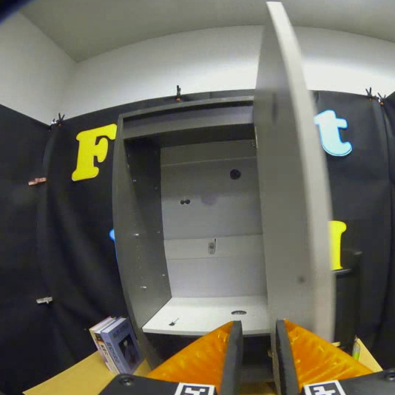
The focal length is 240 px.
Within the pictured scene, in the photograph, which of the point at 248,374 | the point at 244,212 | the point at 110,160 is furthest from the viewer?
the point at 110,160

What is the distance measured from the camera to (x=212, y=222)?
32.01 inches

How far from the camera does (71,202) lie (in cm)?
99.1

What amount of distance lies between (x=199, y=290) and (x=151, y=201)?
38.2cm

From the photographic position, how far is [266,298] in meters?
0.68

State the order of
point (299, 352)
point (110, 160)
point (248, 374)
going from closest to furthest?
point (299, 352), point (248, 374), point (110, 160)

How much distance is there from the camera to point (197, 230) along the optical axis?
81.8 centimetres

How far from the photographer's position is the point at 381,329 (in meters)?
0.85

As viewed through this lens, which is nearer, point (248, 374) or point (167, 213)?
point (248, 374)

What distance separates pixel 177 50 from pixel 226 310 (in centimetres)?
144.9

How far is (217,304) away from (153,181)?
1.637 feet

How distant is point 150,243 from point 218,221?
24.6 cm

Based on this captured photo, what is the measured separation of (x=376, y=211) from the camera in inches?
36.82

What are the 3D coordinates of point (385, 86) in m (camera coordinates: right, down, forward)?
(1.020, -0.809, 0.959)

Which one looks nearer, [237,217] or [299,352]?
[299,352]

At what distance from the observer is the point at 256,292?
0.74 meters

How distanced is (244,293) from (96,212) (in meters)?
0.70

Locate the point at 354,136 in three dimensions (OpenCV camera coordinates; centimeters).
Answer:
(76.1, -38.0, 99.9)

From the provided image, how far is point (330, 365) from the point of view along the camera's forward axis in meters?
0.06

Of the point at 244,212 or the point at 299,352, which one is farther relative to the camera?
the point at 244,212

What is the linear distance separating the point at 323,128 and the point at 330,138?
0.230 ft

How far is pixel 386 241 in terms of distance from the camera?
904mm

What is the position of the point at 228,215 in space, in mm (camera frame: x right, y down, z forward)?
(104, 69, 805)
